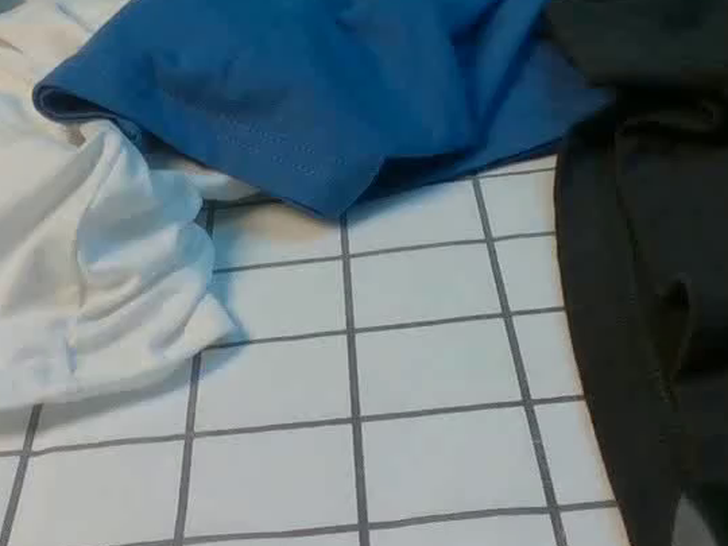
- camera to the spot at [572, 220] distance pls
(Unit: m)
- It's about 0.405m away.
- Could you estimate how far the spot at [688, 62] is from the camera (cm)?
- Maybe 44.6cm.
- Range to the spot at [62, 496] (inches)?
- 13.0in from the camera.
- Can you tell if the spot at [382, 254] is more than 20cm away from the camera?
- Yes.
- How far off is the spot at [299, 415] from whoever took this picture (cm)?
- Approximately 34.6cm.
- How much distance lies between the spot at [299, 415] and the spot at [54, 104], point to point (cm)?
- Estimated: 14.9cm.
